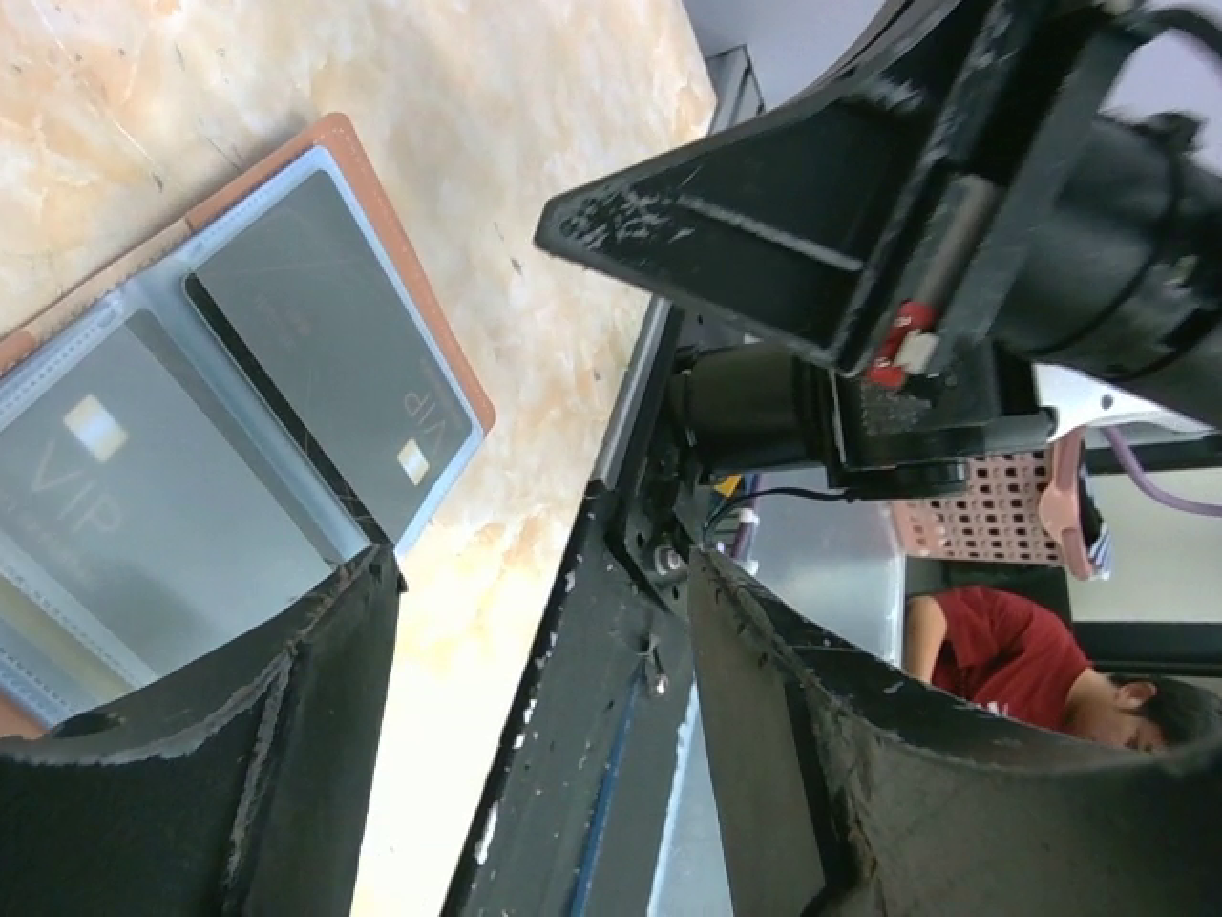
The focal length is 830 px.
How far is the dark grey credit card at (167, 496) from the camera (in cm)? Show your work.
True span ≈ 4.7 cm
Opposite edges: (60, 586), (244, 433)
Apparent span = √((244 − 60)² + (586 − 433)²) = 239 px
Depth = focal length × true span / apparent span = 830 × 4.7 / 239 = 16.3 cm
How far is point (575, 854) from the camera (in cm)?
29.8
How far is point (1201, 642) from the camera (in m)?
3.493
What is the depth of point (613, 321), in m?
0.368
